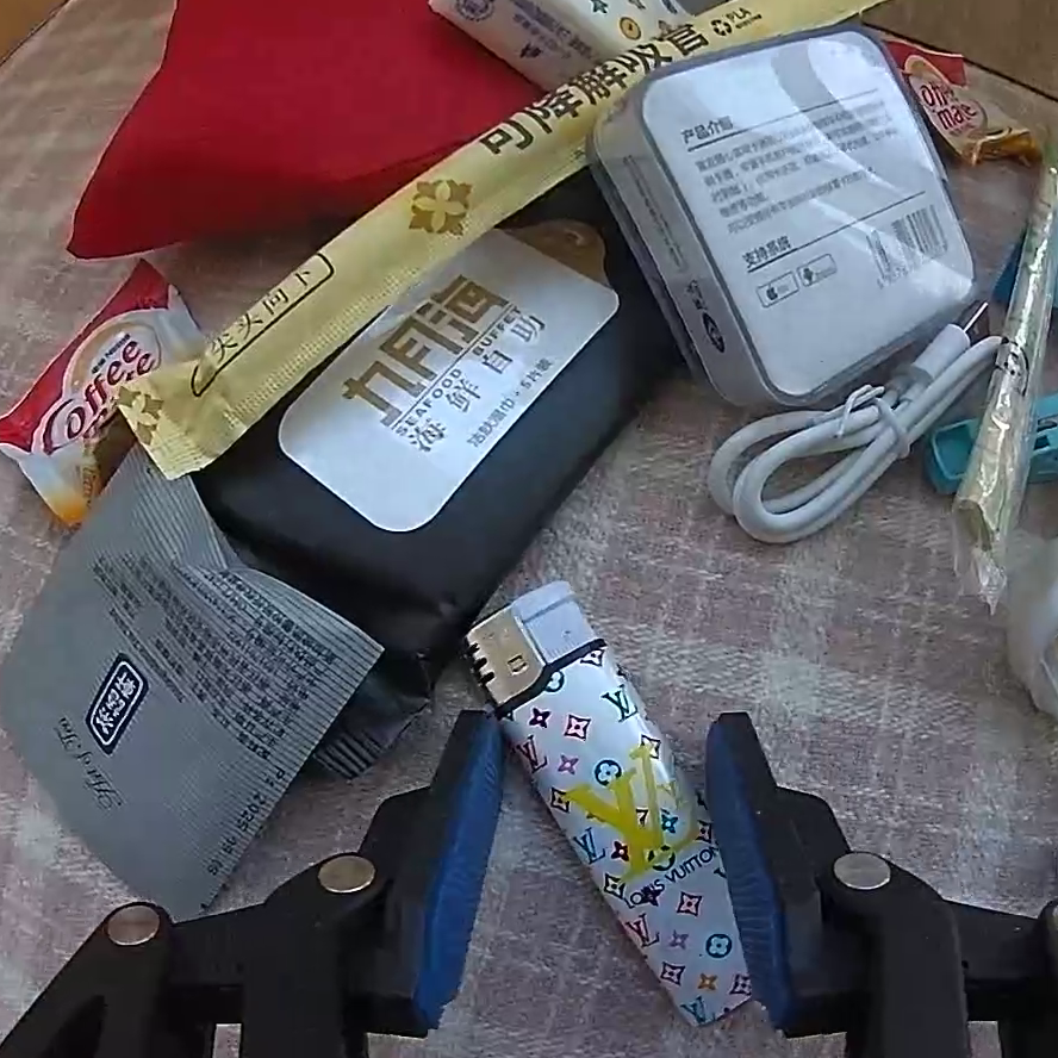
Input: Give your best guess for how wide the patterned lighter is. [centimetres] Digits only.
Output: 2.1
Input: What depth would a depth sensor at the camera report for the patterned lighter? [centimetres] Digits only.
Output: 11.4
